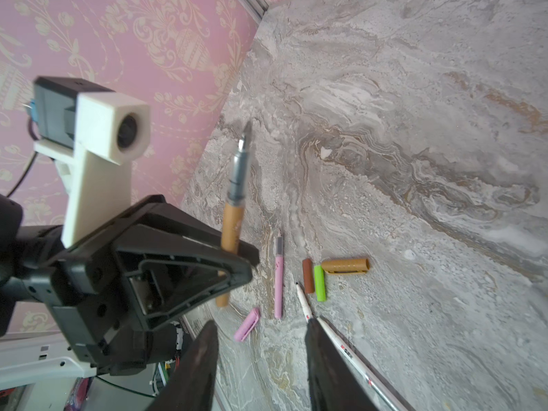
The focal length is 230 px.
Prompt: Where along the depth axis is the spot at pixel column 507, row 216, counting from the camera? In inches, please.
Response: approximately 8.7 inches

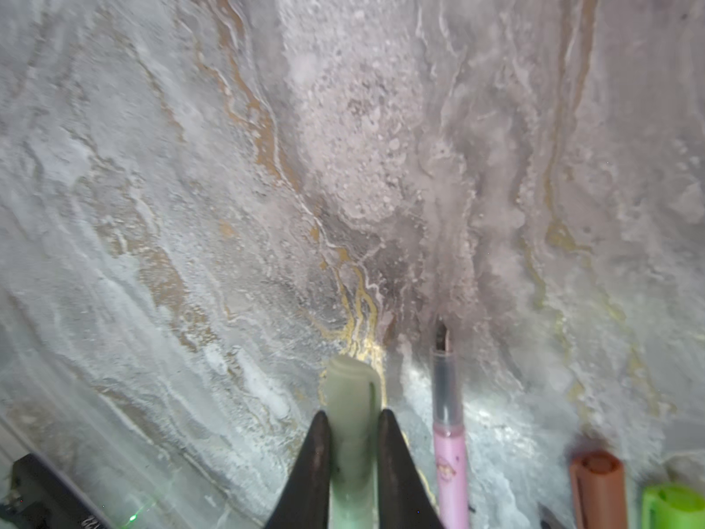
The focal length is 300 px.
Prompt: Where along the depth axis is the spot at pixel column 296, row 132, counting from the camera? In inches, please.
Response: approximately 4.8 inches

